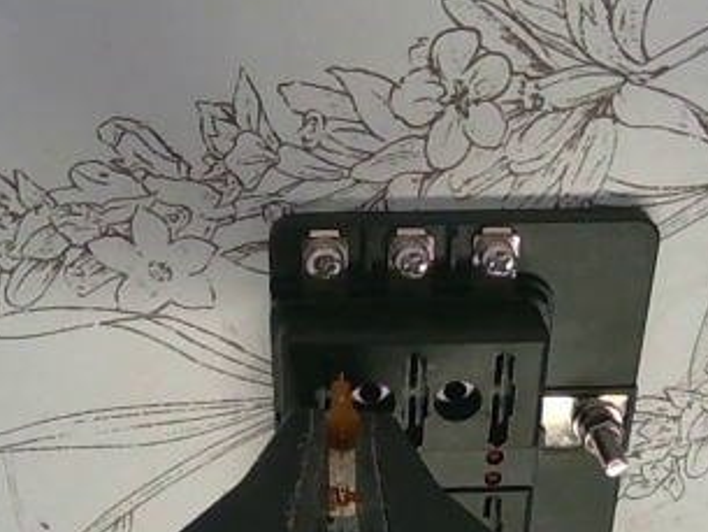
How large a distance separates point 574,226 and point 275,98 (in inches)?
2.25

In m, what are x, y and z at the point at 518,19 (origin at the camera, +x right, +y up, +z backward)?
(0.027, 0.041, -0.153)

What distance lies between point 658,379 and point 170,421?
99 millimetres

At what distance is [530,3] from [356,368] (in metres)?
0.067

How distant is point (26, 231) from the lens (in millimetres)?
164

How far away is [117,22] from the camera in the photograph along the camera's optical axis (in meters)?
0.150

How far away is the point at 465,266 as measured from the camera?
0.164 metres

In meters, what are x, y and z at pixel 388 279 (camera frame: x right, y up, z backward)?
(0.006, -0.003, -0.163)

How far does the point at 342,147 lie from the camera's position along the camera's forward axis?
0.526 ft

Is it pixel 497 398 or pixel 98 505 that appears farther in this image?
pixel 98 505

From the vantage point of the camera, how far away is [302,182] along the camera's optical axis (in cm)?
16.3

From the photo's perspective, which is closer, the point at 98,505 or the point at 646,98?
the point at 646,98

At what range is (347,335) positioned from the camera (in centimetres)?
15.5

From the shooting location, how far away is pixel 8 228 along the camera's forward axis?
164 millimetres

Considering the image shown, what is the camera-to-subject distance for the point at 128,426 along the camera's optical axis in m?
0.182

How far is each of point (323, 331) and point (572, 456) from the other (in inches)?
2.37

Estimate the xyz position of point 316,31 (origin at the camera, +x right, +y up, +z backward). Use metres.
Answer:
(-0.006, 0.038, -0.152)

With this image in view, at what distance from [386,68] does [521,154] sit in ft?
0.094

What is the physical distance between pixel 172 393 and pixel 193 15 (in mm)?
73

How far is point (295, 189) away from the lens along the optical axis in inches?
6.42

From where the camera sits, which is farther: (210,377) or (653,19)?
(210,377)
